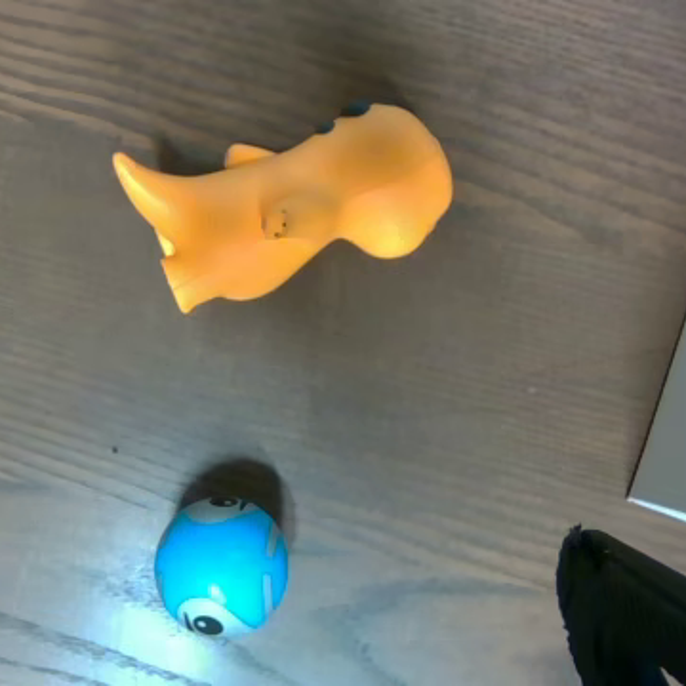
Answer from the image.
Compared with the yellow toy, the blue ball sits to the left in the photo.
Vertical direction in the photo, the blue ball to the yellow toy: up.
